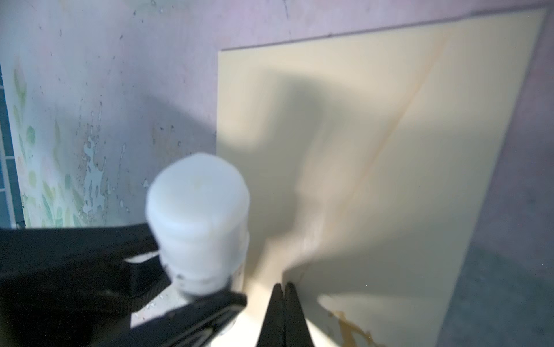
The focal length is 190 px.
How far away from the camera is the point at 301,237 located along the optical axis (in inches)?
3.54

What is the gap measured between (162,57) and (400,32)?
0.130 meters

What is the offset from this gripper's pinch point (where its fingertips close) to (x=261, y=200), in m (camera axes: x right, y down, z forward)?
(-0.009, -0.041, 0.004)

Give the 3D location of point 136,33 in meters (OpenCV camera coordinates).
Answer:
(-0.098, -0.093, 0.131)

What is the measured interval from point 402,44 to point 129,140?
184 mm

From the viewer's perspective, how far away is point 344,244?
8.1cm

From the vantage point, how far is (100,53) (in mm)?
157

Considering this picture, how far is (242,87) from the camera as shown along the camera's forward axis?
0.312ft

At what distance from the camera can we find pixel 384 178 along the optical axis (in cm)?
7.1

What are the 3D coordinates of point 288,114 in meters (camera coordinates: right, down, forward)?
(0.003, -0.027, 0.085)

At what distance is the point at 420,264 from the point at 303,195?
0.048 m

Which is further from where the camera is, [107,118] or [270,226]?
[107,118]

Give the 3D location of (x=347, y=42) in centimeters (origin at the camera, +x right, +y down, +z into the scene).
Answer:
(2.4, -4.7, 7.1)

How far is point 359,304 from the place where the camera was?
0.267 feet

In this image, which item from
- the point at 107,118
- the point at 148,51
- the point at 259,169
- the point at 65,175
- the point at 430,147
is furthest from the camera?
the point at 65,175

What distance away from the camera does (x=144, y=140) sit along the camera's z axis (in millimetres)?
143

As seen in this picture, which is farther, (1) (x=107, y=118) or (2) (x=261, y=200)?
(1) (x=107, y=118)

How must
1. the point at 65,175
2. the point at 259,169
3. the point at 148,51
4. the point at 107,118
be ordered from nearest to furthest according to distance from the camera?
the point at 259,169, the point at 148,51, the point at 107,118, the point at 65,175

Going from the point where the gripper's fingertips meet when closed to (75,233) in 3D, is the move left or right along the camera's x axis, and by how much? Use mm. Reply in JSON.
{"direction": "left", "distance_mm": 71}

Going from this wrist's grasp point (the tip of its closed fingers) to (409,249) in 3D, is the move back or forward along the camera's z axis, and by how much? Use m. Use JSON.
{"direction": "back", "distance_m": 0.024}

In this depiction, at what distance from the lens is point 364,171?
7.3 centimetres

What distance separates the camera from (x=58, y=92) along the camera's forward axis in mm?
209

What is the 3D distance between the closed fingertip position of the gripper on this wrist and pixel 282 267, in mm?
11

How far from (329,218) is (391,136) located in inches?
1.48

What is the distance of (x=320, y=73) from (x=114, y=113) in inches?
6.81

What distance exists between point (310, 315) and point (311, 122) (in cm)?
8.4
